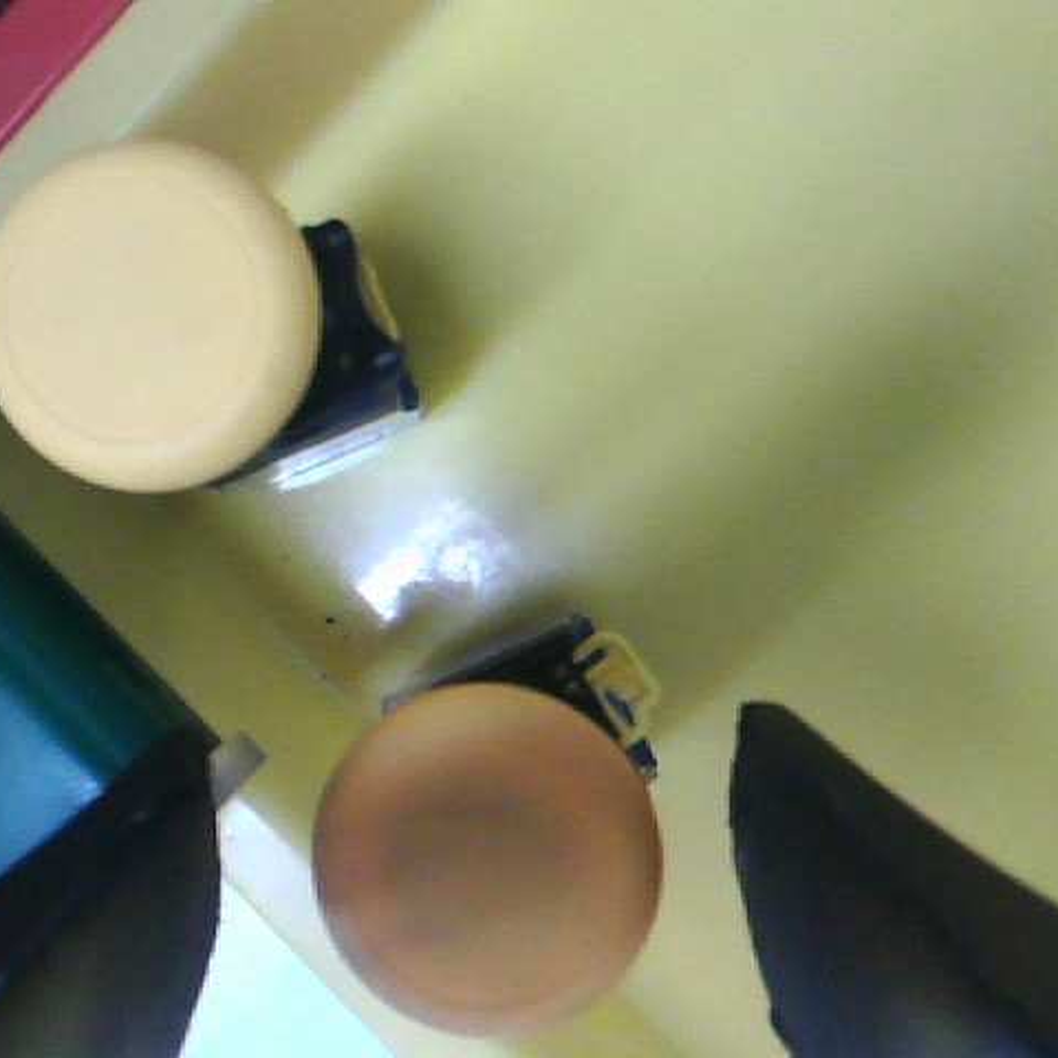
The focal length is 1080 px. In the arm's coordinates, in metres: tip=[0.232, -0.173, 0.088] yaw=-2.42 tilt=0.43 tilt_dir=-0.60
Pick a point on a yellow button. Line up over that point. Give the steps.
Yellow button: at (488, 856)
Going straight down, the gripper lands at: (488, 801)
Offset right in the picture ≈ 0.001 m
Offset up in the picture ≈ -0.005 m
Picture right, in the arm's axes = (cos(yaw), sin(yaw)) = (cos(-2.42), sin(-2.42)) = (-0.751, -0.661)
Picture up, in the arm's axes = (-sin(yaw), cos(yaw)) = (0.661, -0.751)
Move = offset right × picture right + offset up × picture up = 0.001 × (-0.751, -0.661) + (-0.005) × (0.661, -0.751) = (-0.004, 0.003) m
Goal = tip + move = (0.232, -0.173) + (-0.004, 0.003) = (0.228, -0.170) m
Length of the move = √((-0.004)² + 0.003²) = 0.005 m
Lined up before the move (within 0.02 m)? 0.005 < 0.02, so yes
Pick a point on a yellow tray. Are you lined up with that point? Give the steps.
Yellow tray: at (821, 331)
Going straight down, the gripper lands at: (488, 801)
Offset right in the picture ≈ 0.051 m
Offset up in the picture ≈ 0.064 m
Picture right, in the arm's axes = (cos(yaw), sin(yaw)) = (cos(-2.42), sin(-2.42)) = (-0.751, -0.661)
Picture up, in the arm's axes = (-sin(yaw), cos(yaw)) = (0.661, -0.751)
Move = offset right × picture right + offset up × picture up = 0.051 × (-0.751, -0.661) + 0.064 × (0.661, -0.751) = (0.004, -0.082) m
Goal = tip + move = (0.232, -0.173) + (0.004, -0.082) = (0.236, -0.255) m
Length of the move = √(0.004² + (-0.082)²) = 0.082 m
Lined up (within 0.02 m)? 0.082 ≥ 0.02, so no
